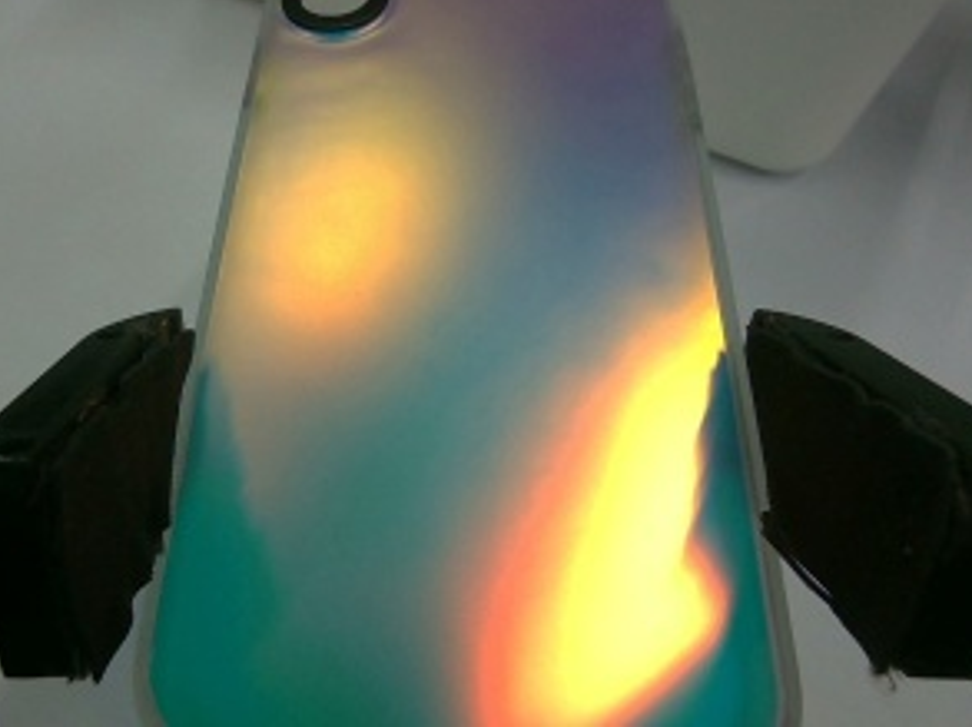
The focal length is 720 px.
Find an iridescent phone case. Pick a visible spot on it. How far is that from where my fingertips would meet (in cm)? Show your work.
Where the fingertips would meet: at (456, 377), depth ≈ 11.4 cm
Iridescent phone case: at (472, 363), depth ≈ 8.2 cm
Forward = object depth - fingertip depth = 8.2 - 11.4 = -3.2 cm
Right of the fingertips ≈ -0.1 cm
Down from the fingertips ≈ -0.4 cm
Straight-line distance = sqrt(forward^2 + right^2 + down^2) = sqrt((-3.2)^2 + (-0.1)^2 + (-0.4)^2) = 3.2 cm
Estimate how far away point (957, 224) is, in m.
0.233
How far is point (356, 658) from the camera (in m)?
0.070
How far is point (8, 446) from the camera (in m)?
0.066
